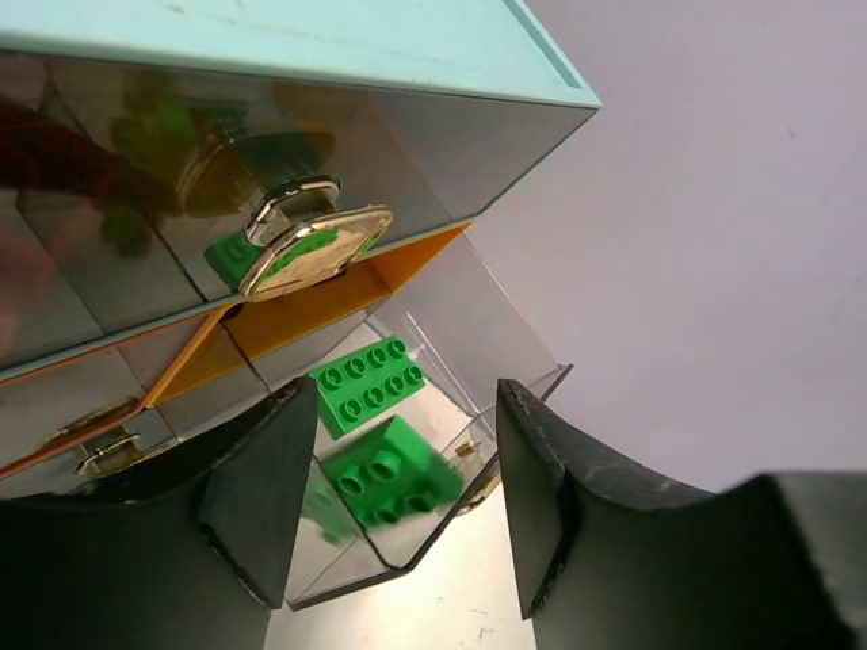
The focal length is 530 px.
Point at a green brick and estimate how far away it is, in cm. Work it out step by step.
Position in the image: (359, 385)
Endpoints: (348, 354), (381, 412)
Apparent span = √((381 - 348)² + (412 - 354)²) = 67 px
Real span ≈ 3.1 cm
Distance = focal length · real span / apparent span = 530 · 3.1 / 67 = 24.5 cm
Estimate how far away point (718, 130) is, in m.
0.331
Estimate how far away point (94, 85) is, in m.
0.059
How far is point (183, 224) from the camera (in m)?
0.099
